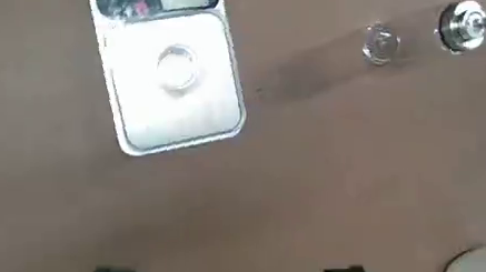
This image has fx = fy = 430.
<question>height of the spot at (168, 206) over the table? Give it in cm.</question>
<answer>It's 0.0 cm up.</answer>
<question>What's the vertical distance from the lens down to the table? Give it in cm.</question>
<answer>It's 52.9 cm up.</answer>
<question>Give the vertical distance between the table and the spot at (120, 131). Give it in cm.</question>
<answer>Its height is 2.1 cm.</answer>
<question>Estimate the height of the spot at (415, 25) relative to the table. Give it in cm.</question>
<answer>Its height is 9.8 cm.</answer>
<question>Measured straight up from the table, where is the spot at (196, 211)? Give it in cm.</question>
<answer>Its height is 0.0 cm.</answer>
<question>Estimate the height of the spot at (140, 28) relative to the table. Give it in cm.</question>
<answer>It's 2.6 cm up.</answer>
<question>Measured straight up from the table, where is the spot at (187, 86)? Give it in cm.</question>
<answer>It's 2.9 cm up.</answer>
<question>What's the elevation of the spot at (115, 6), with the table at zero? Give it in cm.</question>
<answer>Its height is 1.6 cm.</answer>
